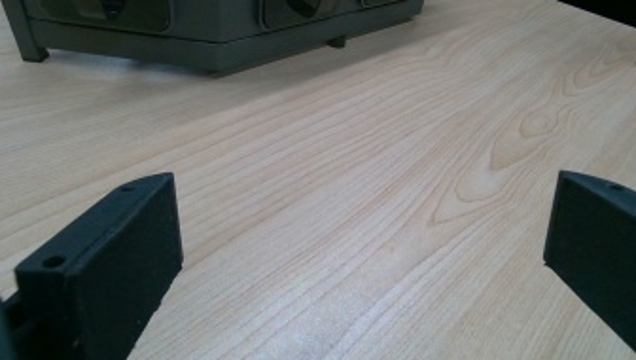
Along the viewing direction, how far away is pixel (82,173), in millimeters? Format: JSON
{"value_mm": 185}
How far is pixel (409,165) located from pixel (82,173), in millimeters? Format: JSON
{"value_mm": 160}
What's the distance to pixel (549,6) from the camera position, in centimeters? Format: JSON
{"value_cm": 51.1}
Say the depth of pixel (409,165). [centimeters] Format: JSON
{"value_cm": 22.2}
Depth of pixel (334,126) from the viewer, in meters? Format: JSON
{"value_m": 0.241}
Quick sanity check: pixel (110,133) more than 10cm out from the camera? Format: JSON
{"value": true}
